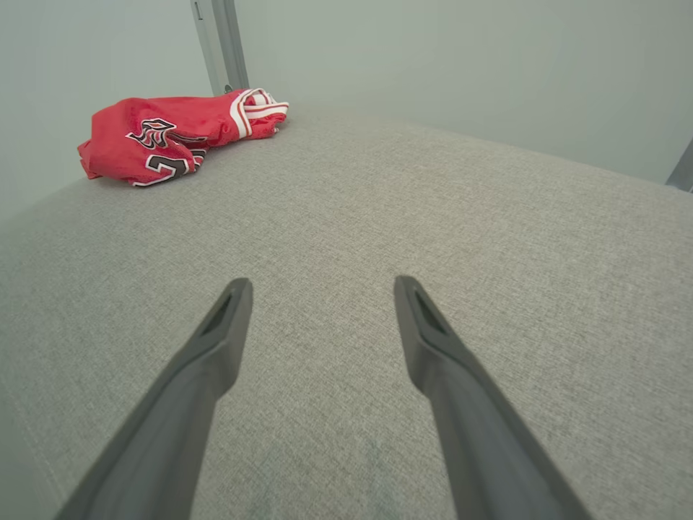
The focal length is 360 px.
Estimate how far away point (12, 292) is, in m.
0.296
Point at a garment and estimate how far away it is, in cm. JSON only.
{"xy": [154, 134], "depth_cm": 37.1}
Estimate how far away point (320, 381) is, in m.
0.195
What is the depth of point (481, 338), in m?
0.199
